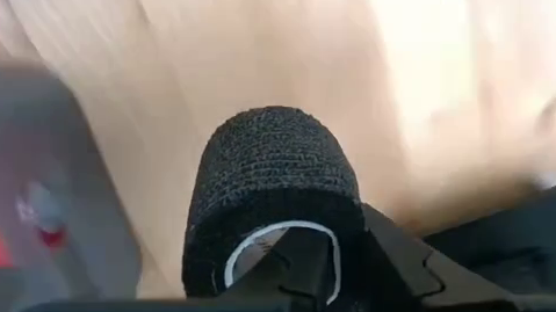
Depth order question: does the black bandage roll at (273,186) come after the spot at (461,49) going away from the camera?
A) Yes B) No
B)
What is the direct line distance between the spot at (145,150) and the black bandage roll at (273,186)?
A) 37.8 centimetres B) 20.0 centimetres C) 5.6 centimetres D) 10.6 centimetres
D)
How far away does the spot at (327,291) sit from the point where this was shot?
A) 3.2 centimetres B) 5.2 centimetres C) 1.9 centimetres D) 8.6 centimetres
D)
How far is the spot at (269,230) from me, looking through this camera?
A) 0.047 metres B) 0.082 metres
B)
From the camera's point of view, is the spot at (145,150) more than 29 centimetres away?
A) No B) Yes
A)
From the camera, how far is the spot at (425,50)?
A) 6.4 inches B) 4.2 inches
A)
